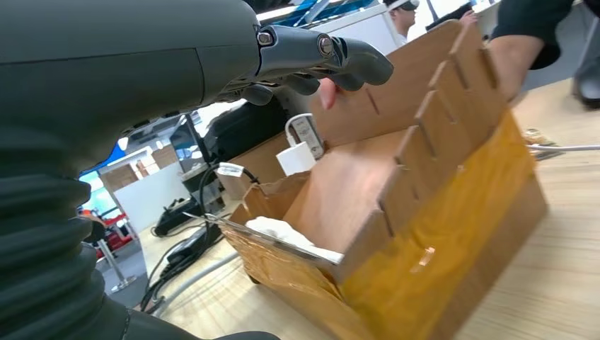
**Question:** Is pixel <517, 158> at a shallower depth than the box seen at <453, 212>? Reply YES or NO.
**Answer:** NO

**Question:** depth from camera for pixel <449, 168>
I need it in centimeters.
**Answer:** Around 16.6 cm

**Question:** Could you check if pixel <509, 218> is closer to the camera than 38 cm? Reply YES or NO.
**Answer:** YES

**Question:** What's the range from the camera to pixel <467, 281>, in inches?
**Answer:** Around 6.7 in

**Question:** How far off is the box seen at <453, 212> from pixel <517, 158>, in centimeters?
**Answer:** Around 7.2 cm

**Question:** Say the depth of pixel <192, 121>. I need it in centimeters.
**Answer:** Around 120.6 cm

